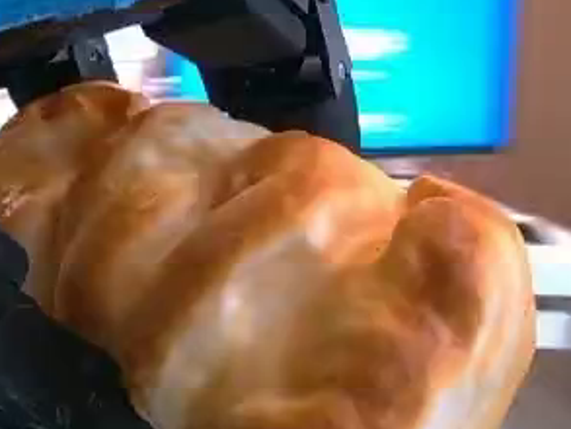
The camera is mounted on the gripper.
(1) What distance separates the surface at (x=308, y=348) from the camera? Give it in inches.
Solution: About 4.5 inches.
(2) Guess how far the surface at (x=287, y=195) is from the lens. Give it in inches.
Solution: About 4.6 inches.
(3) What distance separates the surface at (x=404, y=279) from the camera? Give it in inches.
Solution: About 4.5 inches.
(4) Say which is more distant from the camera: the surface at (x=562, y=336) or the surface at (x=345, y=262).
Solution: The surface at (x=562, y=336).
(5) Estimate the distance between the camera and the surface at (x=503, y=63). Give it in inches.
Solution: About 48.6 inches.
